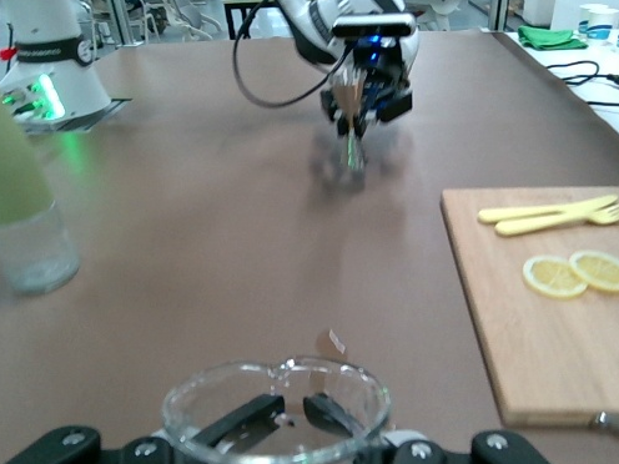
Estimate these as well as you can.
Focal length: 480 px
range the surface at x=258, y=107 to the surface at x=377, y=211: 47.0 cm
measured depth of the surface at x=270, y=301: 47.6 cm
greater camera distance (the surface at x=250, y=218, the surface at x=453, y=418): The surface at x=250, y=218
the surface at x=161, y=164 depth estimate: 77.1 cm
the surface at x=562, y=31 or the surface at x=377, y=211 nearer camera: The surface at x=377, y=211
